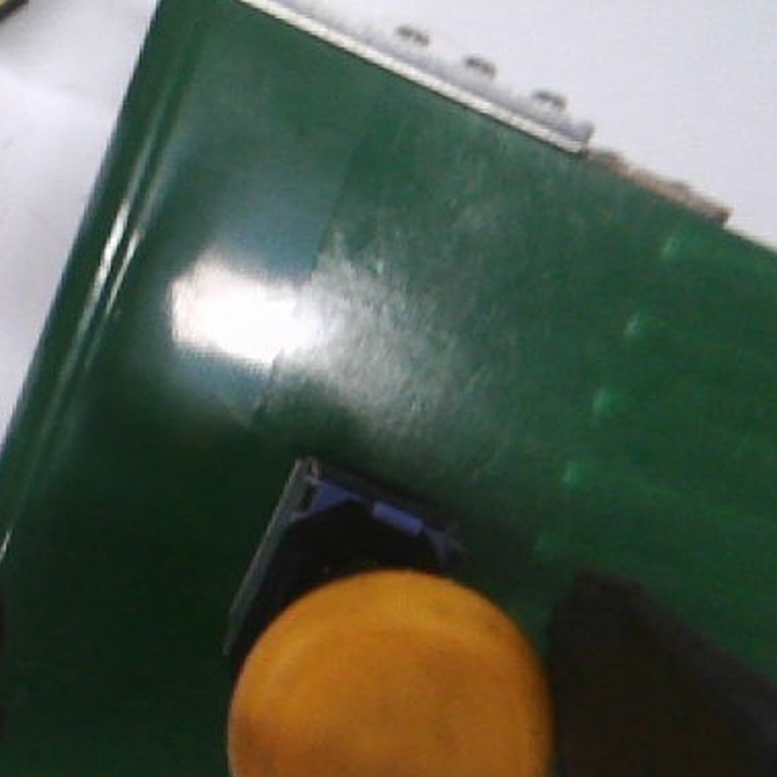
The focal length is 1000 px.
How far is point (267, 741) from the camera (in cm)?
12.1
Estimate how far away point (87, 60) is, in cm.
23.1
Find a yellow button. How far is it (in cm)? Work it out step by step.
Pixel: (390, 716)
Opposite edges: (228, 735), (550, 735)
Size in the image = 550 - 228 = 322 px
True size ≈ 3.9 cm
Distance from the camera = focal length · true size / size in the image = 1000 · 3.9 / 322 = 12.1 cm
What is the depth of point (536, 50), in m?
0.24
